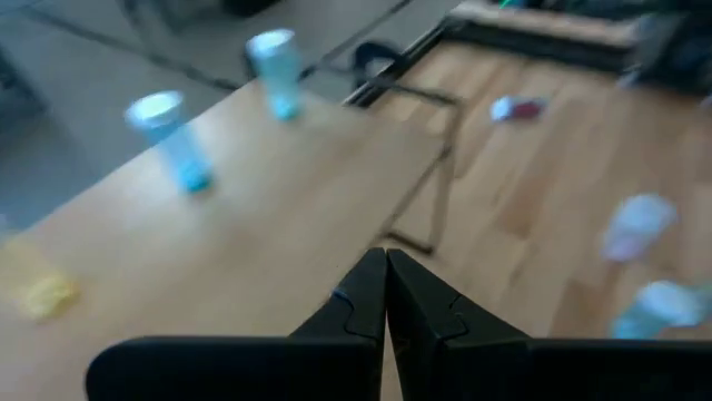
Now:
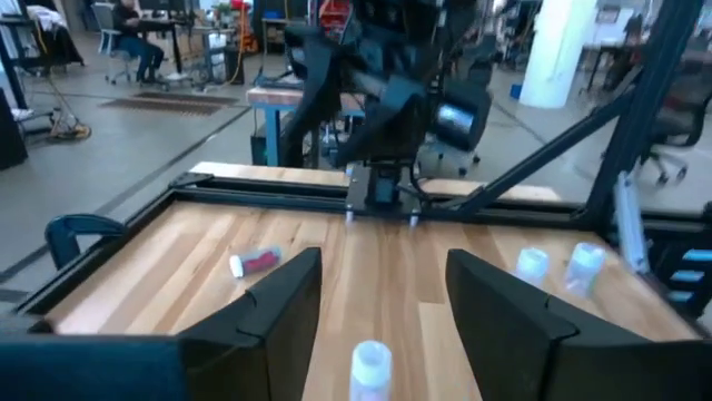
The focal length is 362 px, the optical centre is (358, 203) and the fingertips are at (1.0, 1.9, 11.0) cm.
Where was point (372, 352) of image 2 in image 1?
[646, 204]
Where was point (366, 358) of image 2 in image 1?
[639, 207]
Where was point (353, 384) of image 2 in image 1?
[609, 243]
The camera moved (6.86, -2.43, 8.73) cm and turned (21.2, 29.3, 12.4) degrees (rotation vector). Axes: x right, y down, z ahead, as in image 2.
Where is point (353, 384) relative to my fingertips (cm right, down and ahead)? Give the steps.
Match in image 1: (609, 243)
Lens distortion: small
With the camera's turn undone = (609, 243) rotated by (-21.2, -29.3, -12.4) degrees = (418, 338)
Disparity in x = 418 - 353 = 65 px
Pixels from centre = 418 - 358 = 60 px
Depth = (focal length × move right - pixels from centre × move ahead) / disparity = (362 × 6.86 - 60 × 8.73) / 65 = (2483.32 - 523.8) / 65 = 1959.52 / 65 = 30.1 cm
Right of the camera = (x - centre x) × depth / focal length = (353 - 358) × 30.1 / 362 = -0.4 cm
Down from the camera = (y - centre y) × depth / focal length = (384 - 203) × 30.1 / 362 = 15.1 cm
Offset = (right, down, depth) - fingertips = (-0.4, 15.1, 30.1) - (1.0, 1.9, 11.0) = (-1.4, 13.2, 19.1) cm
Between the fingers? no
